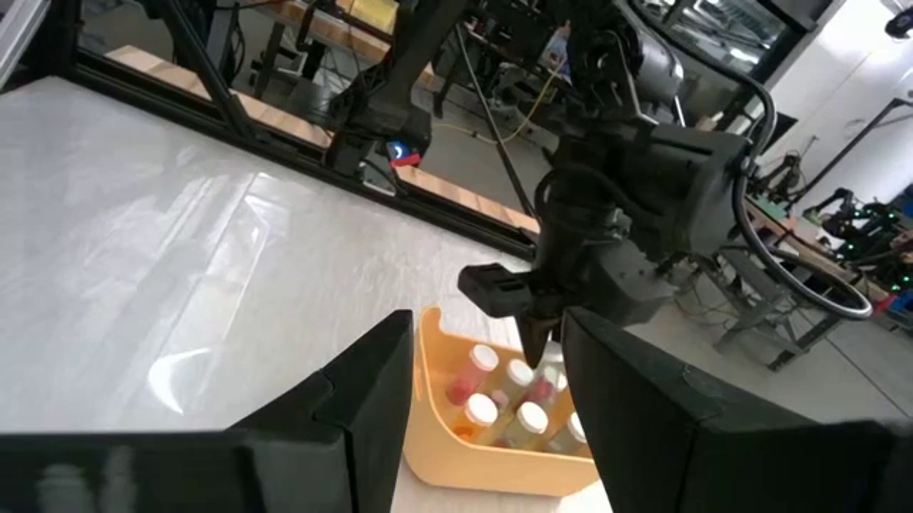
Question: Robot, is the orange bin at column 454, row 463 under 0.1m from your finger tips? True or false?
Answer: false

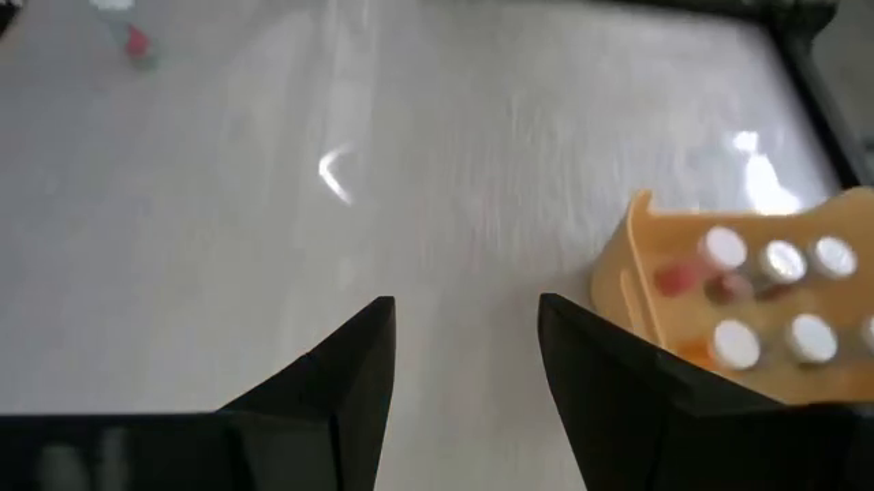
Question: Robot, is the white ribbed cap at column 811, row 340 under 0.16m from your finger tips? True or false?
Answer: false

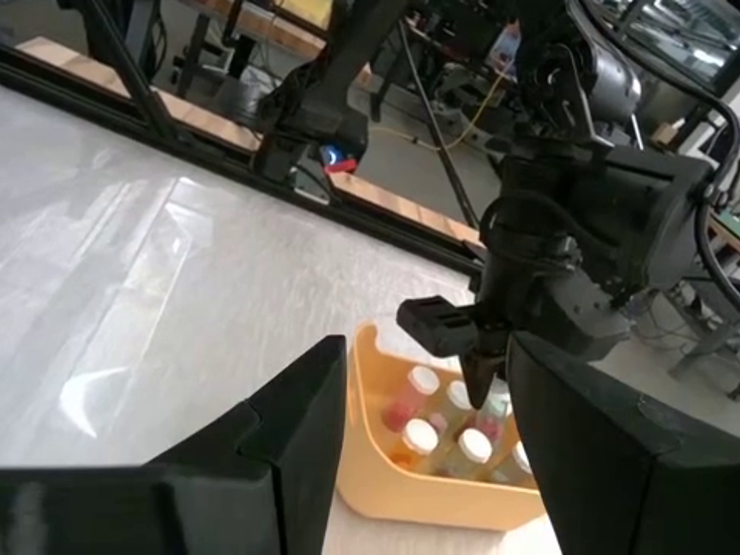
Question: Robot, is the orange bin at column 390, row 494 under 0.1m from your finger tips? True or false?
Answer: false

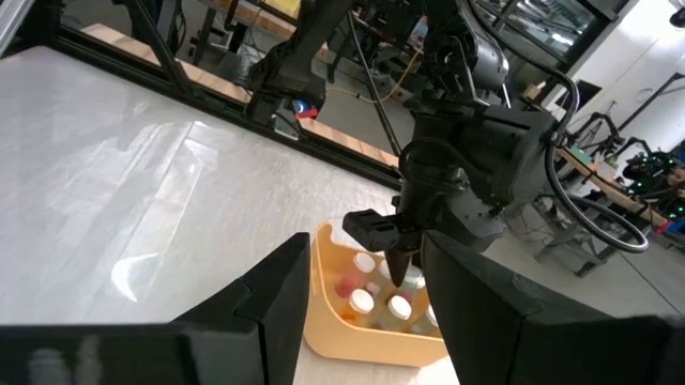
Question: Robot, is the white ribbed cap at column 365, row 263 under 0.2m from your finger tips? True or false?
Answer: false

